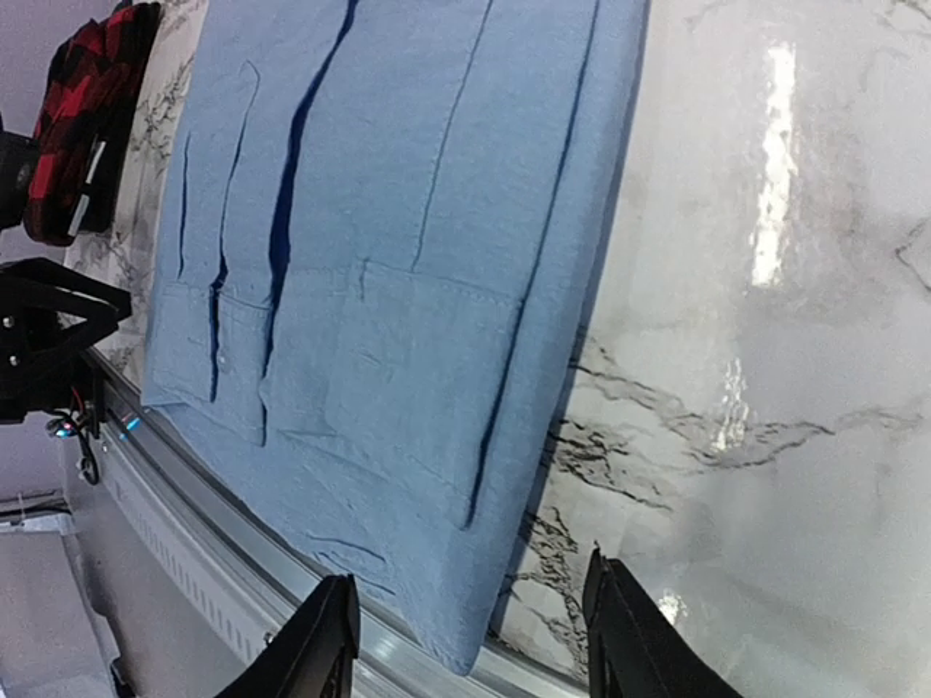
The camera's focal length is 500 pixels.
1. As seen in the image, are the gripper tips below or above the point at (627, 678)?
above
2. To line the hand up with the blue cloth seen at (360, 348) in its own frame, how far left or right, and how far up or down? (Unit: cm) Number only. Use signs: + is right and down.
(-3, -2)
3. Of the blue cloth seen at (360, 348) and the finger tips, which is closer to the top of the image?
the blue cloth seen at (360, 348)
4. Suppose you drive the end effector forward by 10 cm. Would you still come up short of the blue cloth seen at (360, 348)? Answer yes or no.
no
